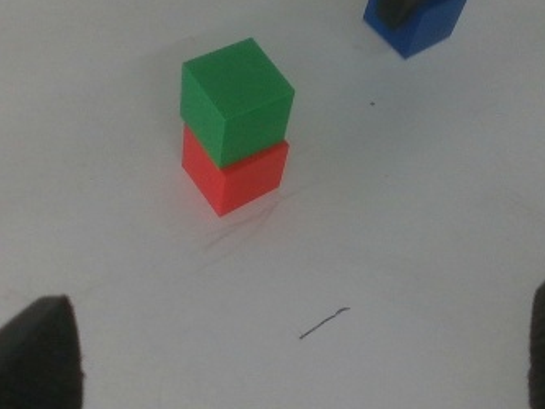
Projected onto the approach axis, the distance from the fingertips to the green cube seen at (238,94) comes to 32.1 cm.
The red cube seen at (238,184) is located 37.7 cm from the end effector's fingertips.
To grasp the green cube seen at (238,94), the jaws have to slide left.
